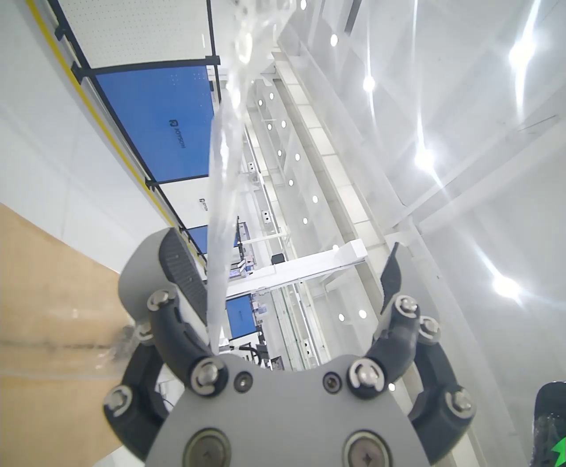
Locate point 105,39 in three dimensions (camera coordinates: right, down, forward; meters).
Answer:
(-1.414, -1.499, 1.458)

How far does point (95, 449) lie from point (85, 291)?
17.5 centimetres

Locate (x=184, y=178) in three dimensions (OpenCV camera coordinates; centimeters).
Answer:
(-149.4, -79.4, 298.8)

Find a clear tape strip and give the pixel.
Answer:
(220, 177)

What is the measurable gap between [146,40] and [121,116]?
789mm

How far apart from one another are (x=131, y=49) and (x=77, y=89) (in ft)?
1.811

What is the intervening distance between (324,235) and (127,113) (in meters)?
5.849

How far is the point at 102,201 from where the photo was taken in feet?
5.546

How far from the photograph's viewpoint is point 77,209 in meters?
1.375

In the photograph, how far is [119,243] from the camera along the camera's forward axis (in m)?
1.829

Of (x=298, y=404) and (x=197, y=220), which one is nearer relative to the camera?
(x=298, y=404)

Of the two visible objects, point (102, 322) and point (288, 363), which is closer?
point (102, 322)

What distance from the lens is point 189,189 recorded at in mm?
3212

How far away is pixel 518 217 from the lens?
2766mm

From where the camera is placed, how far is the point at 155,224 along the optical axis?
2823 mm

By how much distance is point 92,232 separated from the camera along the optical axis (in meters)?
1.490

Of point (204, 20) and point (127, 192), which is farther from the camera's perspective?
point (127, 192)

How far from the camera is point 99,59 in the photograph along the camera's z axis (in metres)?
1.552
